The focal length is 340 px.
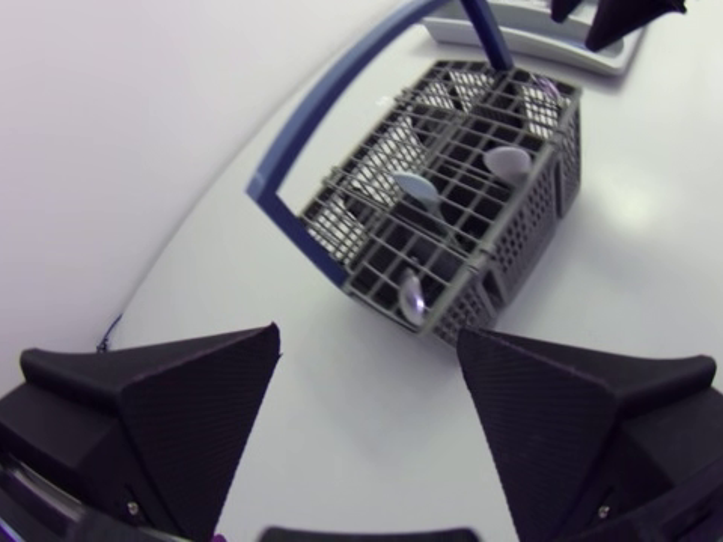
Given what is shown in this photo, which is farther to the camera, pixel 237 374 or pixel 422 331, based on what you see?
pixel 422 331

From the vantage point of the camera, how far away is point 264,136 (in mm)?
623

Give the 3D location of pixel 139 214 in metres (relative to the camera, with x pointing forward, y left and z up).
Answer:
(0.589, 0.458, 0.107)

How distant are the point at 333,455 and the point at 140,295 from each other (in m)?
0.58

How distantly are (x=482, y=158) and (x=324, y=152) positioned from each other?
0.33 meters

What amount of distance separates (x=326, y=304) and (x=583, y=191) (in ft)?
0.97

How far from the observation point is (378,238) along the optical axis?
8.62 inches

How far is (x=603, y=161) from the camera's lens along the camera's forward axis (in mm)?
273

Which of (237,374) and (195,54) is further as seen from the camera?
(195,54)

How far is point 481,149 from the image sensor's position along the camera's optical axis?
0.21 m

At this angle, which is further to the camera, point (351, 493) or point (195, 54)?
point (195, 54)

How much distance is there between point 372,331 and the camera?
0.33m

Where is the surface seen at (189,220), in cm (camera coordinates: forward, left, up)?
(64.5, 36.2, 10.0)

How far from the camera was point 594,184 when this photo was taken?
0.27 meters

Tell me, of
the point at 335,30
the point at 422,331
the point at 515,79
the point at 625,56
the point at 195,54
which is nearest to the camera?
the point at 422,331

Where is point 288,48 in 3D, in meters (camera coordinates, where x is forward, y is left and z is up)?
(0.591, 0.156, 0.459)

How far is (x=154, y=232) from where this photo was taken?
630 mm

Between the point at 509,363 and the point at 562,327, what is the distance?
0.22m

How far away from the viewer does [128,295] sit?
656mm

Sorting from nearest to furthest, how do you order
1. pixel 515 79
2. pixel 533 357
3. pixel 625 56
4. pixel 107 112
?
1. pixel 533 357
2. pixel 515 79
3. pixel 625 56
4. pixel 107 112

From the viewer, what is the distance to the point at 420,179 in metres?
0.19

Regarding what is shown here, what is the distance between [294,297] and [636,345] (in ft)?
1.19

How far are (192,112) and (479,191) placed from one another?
0.59 metres
